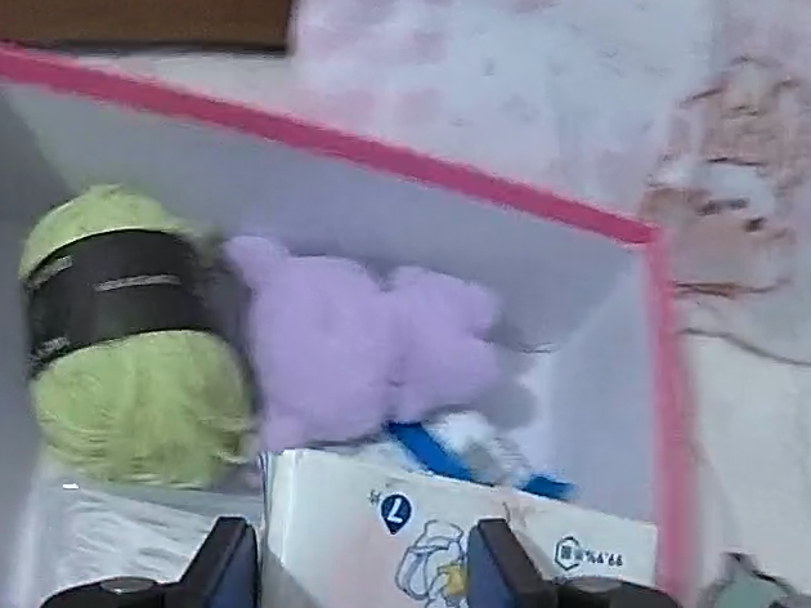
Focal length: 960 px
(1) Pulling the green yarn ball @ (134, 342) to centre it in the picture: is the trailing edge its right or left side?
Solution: left
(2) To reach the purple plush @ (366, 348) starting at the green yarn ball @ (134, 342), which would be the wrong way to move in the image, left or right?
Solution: left
